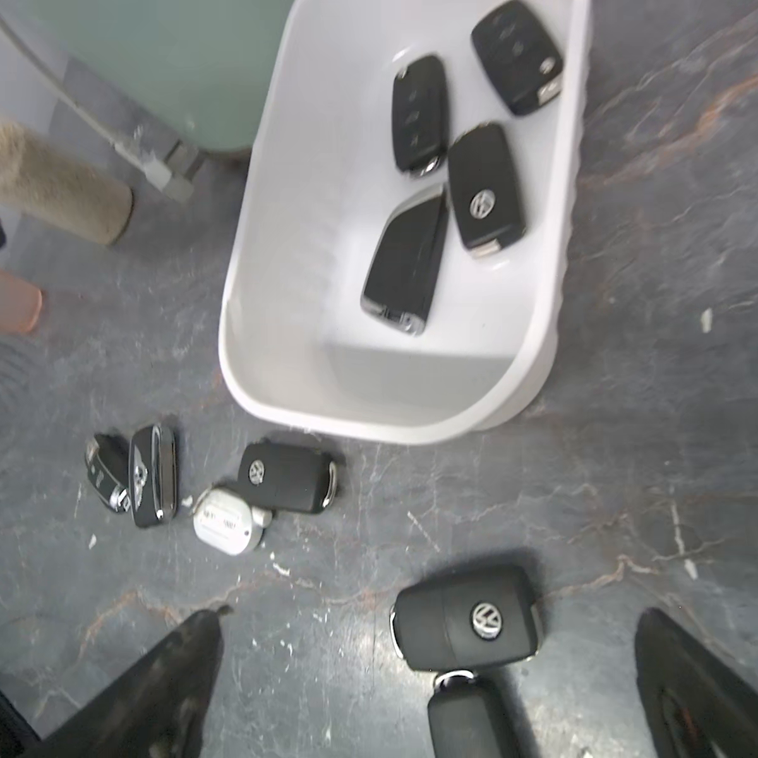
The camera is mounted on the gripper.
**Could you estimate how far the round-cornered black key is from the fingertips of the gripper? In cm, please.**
9.3 cm

